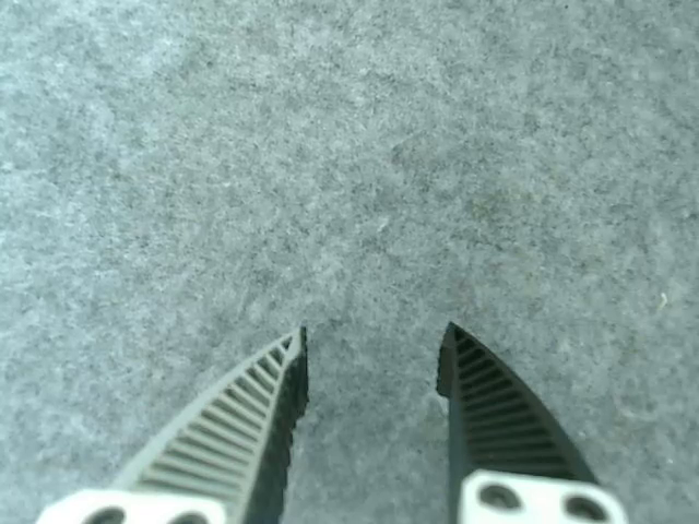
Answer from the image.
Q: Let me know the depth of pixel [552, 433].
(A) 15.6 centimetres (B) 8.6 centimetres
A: (B) 8.6 centimetres
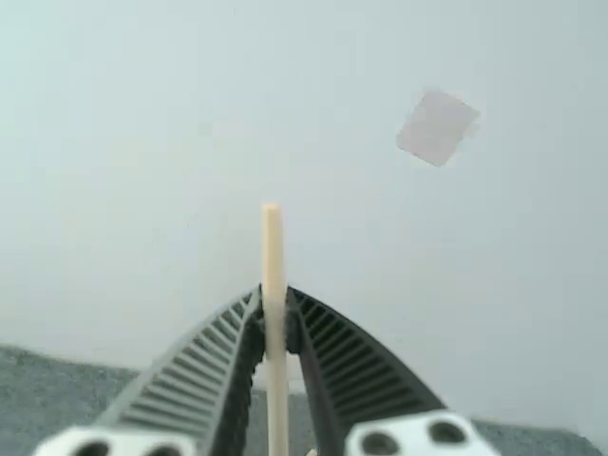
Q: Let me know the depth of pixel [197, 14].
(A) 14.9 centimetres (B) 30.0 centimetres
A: (B) 30.0 centimetres
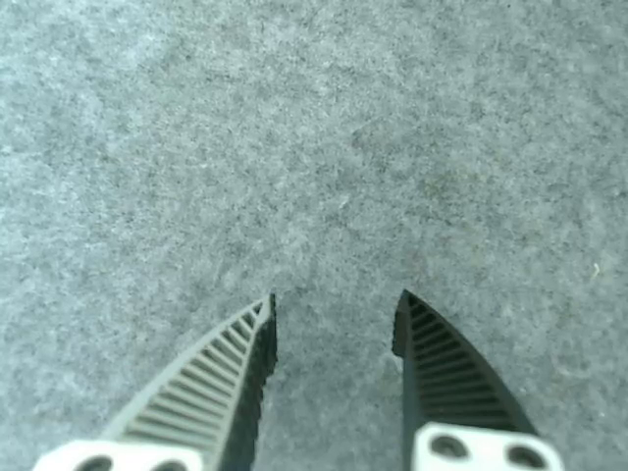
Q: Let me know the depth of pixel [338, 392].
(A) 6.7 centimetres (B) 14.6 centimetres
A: (B) 14.6 centimetres
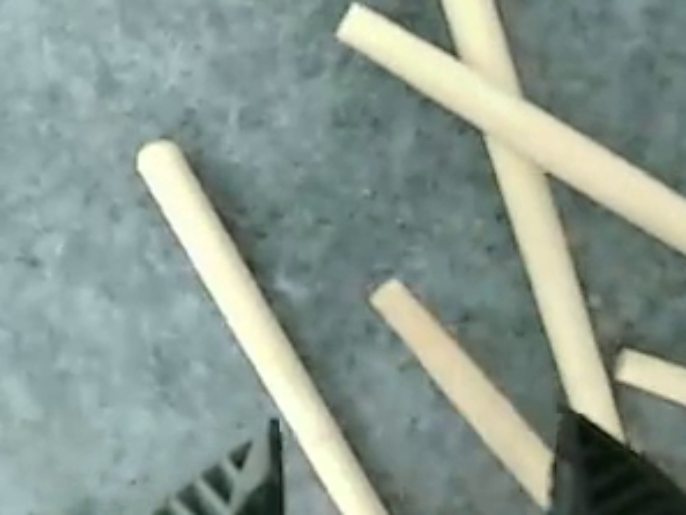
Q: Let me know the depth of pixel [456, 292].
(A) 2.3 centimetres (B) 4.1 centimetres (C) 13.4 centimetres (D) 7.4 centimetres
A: (C) 13.4 centimetres
